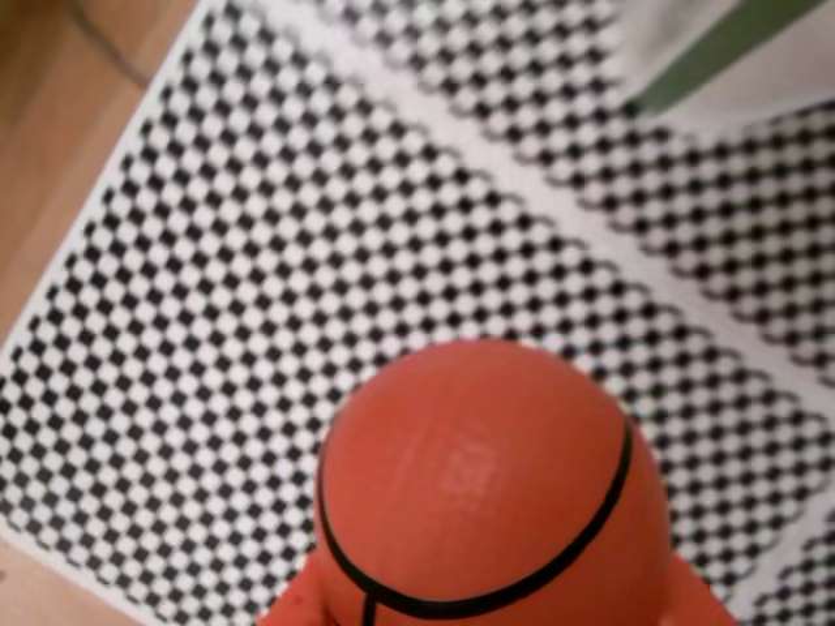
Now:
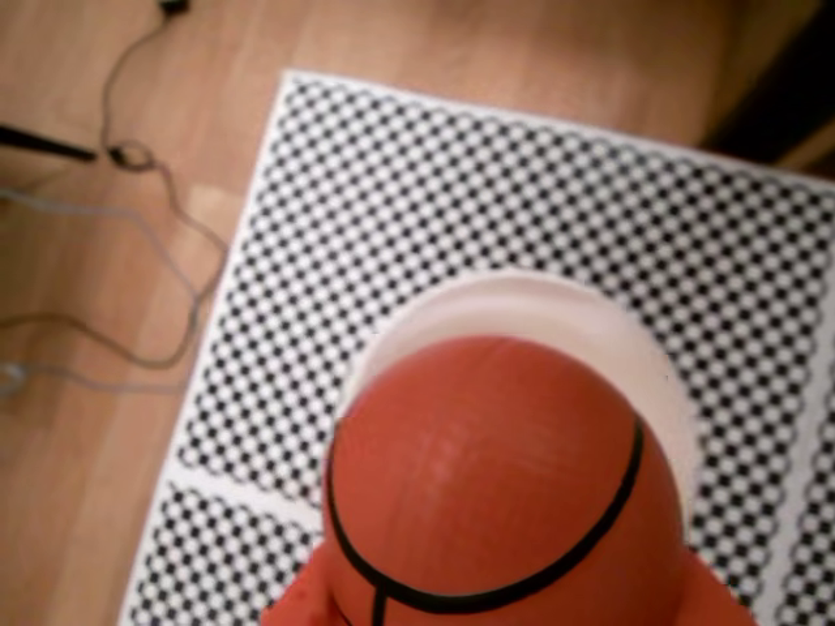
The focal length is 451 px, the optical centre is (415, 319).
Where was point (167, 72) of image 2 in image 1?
out of view
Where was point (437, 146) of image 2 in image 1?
out of view
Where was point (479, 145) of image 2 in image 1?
out of view
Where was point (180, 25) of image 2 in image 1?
out of view
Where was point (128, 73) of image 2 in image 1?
out of view
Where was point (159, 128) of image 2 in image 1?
out of view
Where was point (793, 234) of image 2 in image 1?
out of view
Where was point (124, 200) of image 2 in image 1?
out of view
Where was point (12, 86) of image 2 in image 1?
out of view
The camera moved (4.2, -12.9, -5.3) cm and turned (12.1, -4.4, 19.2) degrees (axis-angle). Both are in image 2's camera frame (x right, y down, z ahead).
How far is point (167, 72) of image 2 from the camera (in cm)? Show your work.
Same point in image 1: out of view, so can't triangulate
Estimated depth ≈ 88.6 cm
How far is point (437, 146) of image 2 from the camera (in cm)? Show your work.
Same point in image 1: out of view, so can't triangulate
Estimated depth ≈ 23.1 cm
